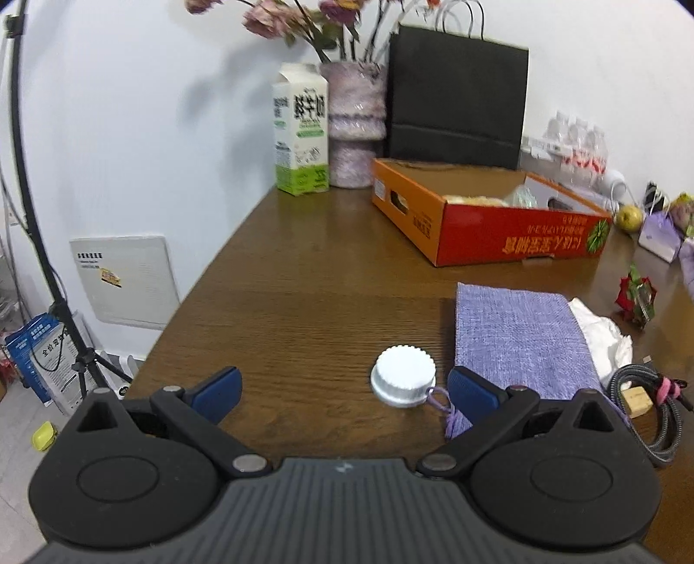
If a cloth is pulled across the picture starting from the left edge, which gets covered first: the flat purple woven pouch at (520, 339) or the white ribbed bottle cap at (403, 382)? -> the white ribbed bottle cap
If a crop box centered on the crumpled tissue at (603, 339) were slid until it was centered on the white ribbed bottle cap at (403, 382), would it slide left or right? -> left
